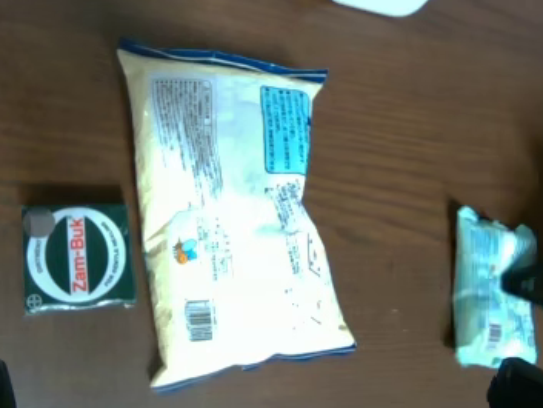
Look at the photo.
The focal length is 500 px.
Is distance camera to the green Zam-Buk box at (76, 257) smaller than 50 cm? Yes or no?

yes

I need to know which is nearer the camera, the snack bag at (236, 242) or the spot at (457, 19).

snack bag at (236, 242)

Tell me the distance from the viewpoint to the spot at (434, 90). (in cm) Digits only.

45

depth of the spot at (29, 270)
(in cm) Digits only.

28

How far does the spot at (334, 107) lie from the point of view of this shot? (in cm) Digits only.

41

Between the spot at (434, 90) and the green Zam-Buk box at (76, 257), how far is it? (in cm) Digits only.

33

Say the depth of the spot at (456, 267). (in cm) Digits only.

43

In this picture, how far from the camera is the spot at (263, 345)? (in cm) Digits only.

31

